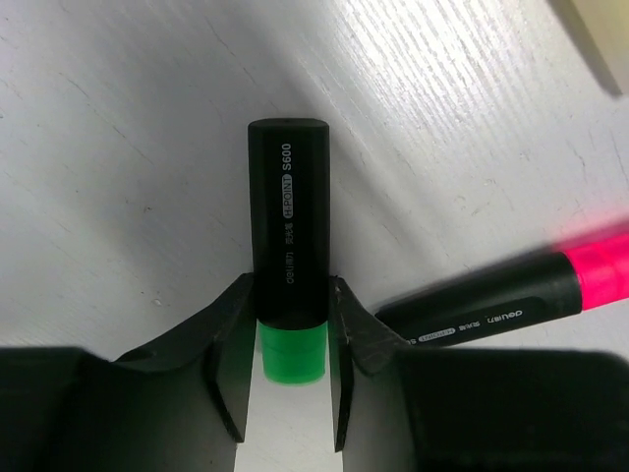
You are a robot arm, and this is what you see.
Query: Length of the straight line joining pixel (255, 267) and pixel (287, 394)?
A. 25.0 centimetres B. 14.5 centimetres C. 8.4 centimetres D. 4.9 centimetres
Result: C.
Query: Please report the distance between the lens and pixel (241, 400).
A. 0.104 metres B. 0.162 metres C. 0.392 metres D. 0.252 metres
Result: A.
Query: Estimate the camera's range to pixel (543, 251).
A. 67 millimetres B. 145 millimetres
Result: B.
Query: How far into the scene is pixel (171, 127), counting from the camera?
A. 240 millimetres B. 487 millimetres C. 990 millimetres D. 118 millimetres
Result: D.
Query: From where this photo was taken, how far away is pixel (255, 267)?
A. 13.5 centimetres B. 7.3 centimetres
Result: A.
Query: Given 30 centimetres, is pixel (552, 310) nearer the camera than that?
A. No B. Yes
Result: B.
